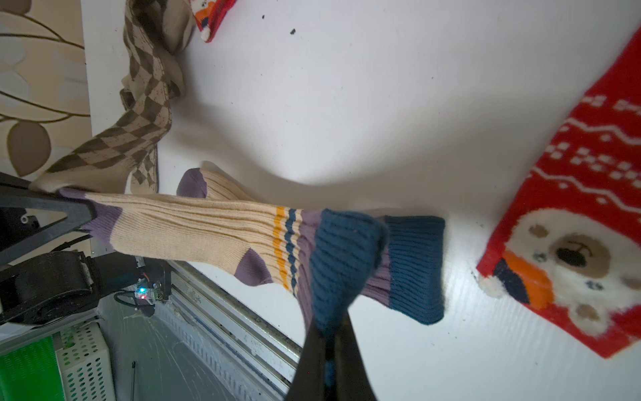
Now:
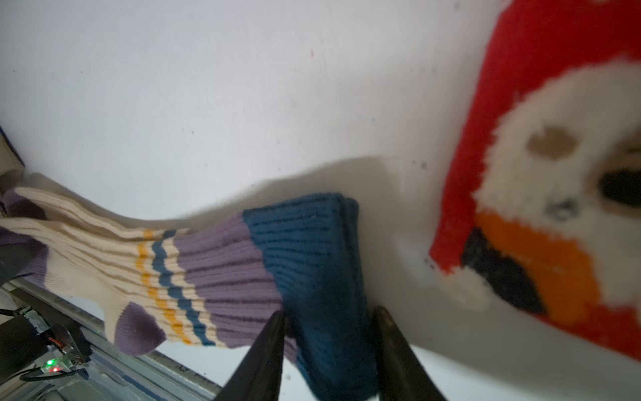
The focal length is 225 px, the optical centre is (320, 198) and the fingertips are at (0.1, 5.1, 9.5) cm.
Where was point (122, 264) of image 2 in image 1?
[258, 218]
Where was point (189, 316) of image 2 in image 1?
[291, 270]
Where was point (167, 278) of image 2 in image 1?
[289, 235]
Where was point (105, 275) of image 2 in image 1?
[229, 228]
